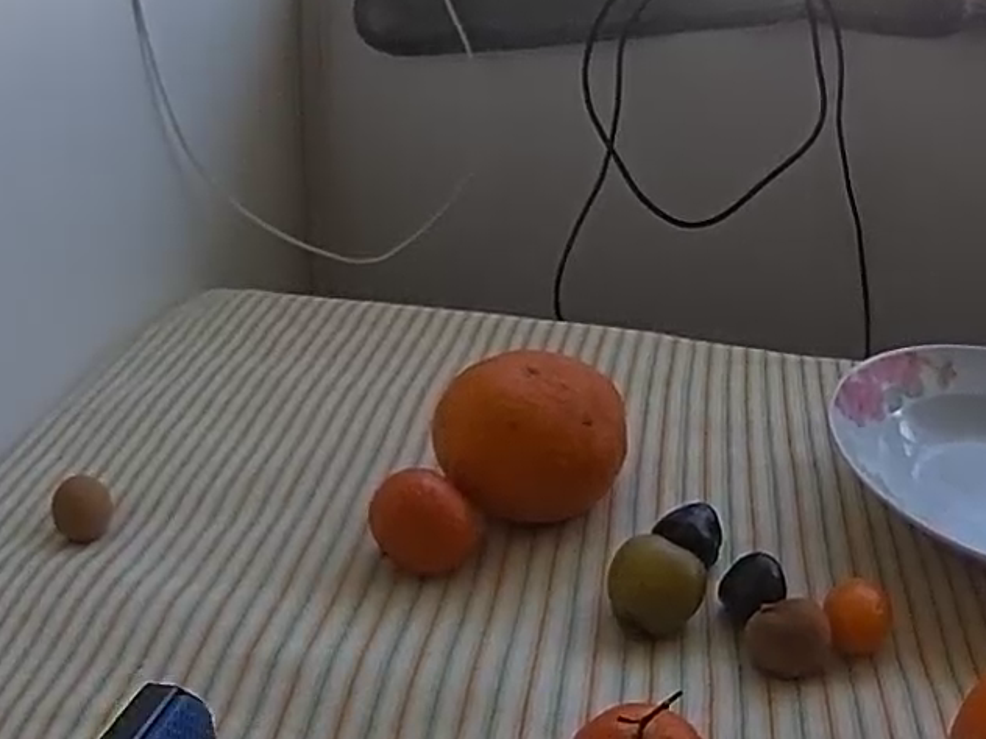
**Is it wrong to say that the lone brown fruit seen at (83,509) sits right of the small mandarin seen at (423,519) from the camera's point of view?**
Yes

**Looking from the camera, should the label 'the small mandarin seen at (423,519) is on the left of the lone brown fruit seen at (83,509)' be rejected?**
Yes

